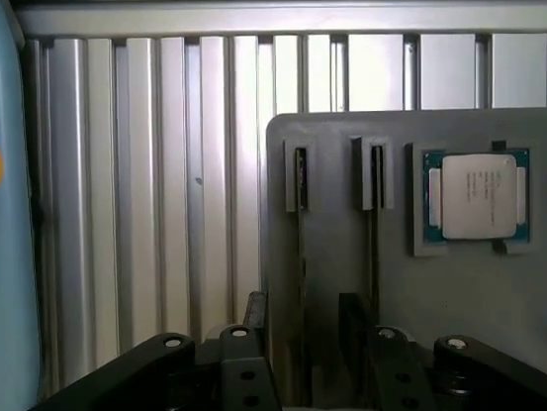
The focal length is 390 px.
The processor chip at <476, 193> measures 3.8 centimetres across.
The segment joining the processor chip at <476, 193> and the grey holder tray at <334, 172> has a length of 7.0 centimetres.
